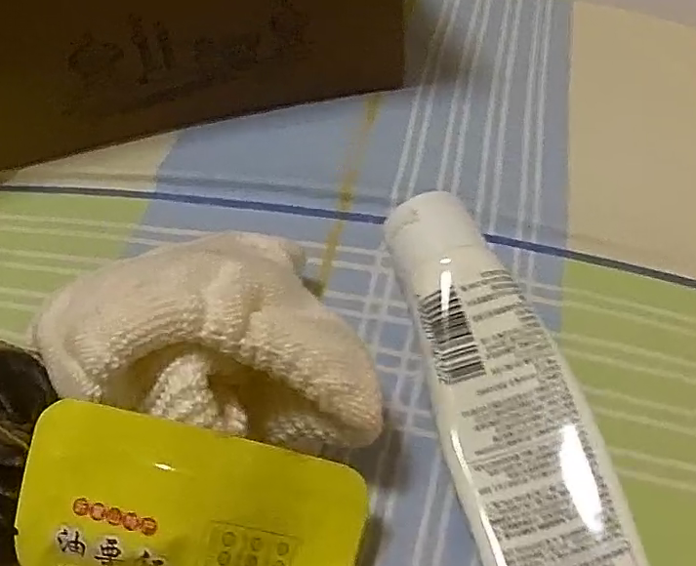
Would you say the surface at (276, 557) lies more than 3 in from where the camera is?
yes
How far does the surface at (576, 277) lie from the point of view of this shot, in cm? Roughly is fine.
about 23 cm
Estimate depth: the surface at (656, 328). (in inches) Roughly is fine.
about 9 in
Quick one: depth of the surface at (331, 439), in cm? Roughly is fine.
about 17 cm
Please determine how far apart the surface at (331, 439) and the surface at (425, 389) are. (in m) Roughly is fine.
about 0.04 m
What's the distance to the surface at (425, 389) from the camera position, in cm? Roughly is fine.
about 20 cm
